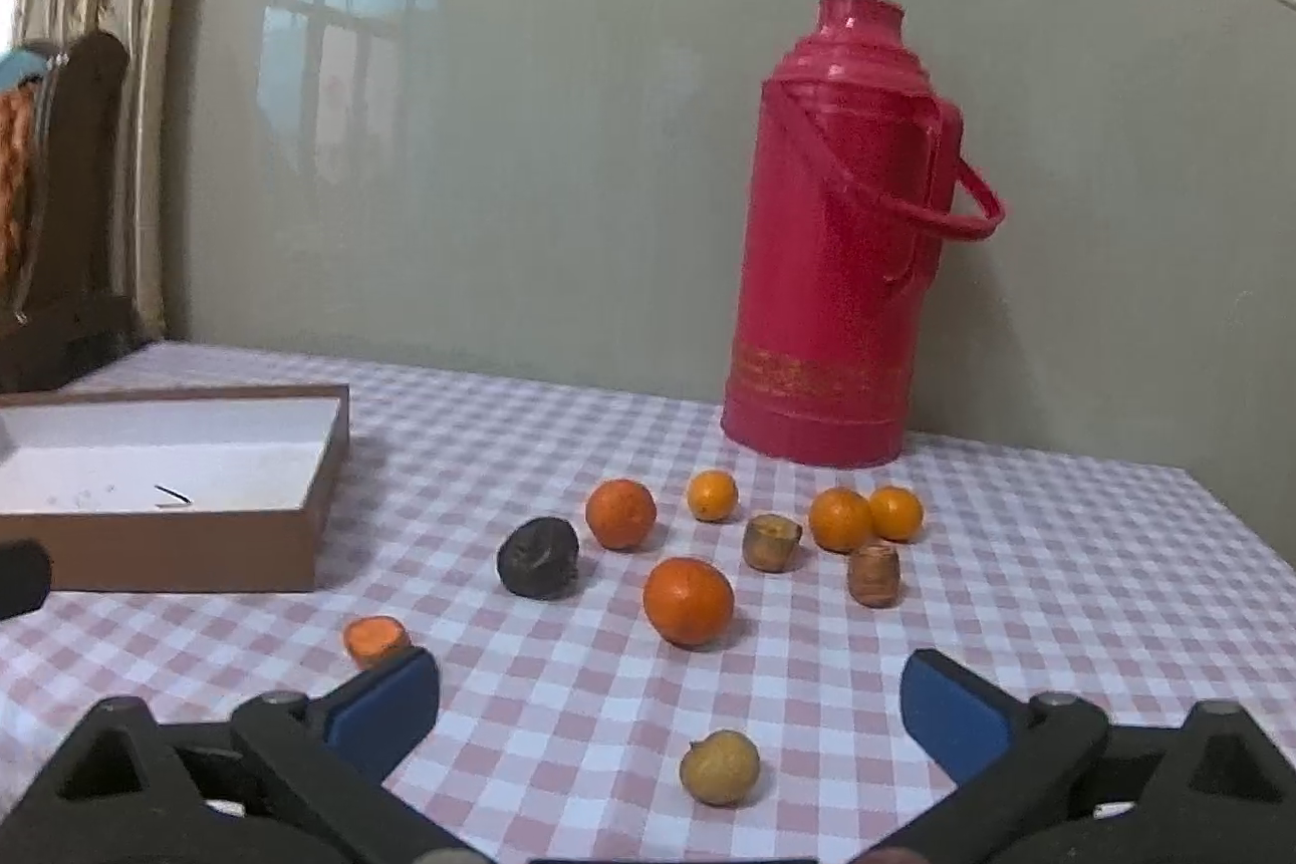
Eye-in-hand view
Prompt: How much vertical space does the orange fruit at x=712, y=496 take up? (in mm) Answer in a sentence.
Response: It stands 24 mm high.

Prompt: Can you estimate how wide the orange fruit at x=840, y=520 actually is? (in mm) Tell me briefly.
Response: 38 mm or so.

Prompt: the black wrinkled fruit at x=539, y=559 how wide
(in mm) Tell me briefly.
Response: About 41 mm across.

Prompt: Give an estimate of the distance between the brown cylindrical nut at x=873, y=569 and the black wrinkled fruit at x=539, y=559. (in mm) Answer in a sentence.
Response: The distance is about 170 mm.

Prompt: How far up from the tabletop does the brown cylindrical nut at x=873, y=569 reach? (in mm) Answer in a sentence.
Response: It's 28 mm tall.

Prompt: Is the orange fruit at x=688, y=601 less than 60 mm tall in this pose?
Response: yes

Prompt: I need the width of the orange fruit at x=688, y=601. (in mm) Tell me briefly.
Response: Probably around 42 mm.

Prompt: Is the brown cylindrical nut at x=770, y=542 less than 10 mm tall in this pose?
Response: no

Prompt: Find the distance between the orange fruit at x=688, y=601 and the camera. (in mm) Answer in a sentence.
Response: The depth is 327 mm.

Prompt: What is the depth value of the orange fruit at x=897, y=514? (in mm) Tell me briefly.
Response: Close to 447 mm.

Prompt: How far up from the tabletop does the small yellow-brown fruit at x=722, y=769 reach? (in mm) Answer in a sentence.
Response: Its top is 24 mm up.

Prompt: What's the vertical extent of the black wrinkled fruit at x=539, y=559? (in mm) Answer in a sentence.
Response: Its top is 29 mm up.

